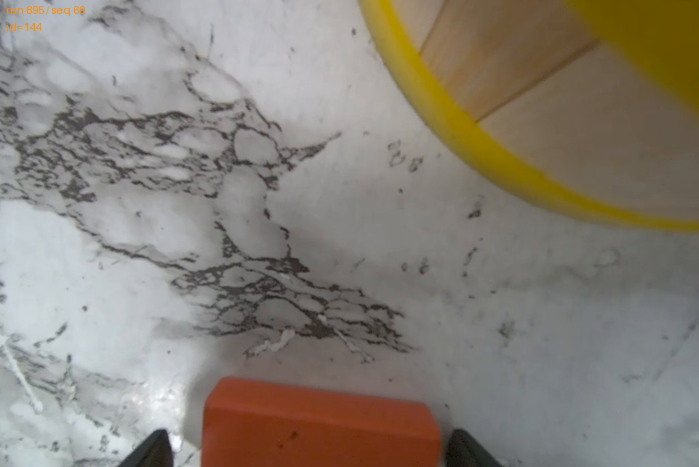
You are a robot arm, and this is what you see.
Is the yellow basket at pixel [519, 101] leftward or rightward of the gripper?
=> Right.
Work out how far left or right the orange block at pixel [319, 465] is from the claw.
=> Right 0.3 centimetres.
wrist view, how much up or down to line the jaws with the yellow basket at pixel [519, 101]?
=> Up 8.4 centimetres.
